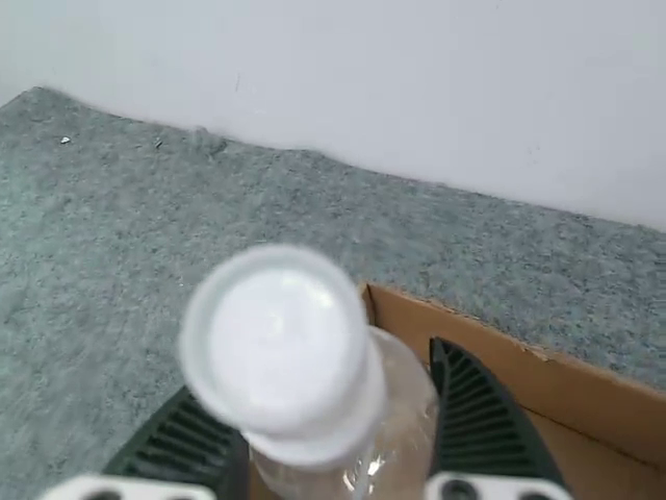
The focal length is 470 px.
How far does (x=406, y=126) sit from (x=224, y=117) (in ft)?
0.688

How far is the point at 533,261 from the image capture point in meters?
0.387

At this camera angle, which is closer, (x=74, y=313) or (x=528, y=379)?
(x=528, y=379)

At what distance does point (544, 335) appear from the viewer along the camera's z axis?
0.334m

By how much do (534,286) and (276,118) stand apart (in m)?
0.299

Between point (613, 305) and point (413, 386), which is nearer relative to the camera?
point (413, 386)

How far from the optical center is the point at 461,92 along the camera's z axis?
0.377 metres

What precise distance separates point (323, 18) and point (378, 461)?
1.177 ft

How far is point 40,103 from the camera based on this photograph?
0.606m

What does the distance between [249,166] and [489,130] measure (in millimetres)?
254

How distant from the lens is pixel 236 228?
0.446 meters

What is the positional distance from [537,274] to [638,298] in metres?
0.071

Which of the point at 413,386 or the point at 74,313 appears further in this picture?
the point at 74,313

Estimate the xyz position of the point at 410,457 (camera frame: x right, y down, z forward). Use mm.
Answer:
(14, 43, 97)

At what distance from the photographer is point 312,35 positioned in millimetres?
389

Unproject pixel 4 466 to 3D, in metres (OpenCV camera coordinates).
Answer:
(-0.216, 0.137, 0.296)

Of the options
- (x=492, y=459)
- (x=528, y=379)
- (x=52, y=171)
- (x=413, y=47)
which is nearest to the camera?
(x=492, y=459)

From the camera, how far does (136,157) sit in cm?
53.0

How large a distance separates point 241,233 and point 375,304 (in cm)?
19.2

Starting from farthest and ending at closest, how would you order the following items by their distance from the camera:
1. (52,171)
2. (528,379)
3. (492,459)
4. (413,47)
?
(52,171), (413,47), (528,379), (492,459)

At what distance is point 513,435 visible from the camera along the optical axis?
0.087 metres

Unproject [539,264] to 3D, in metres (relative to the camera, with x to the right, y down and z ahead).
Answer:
(0.161, 0.010, 0.385)

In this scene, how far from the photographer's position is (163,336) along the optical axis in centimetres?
36.1
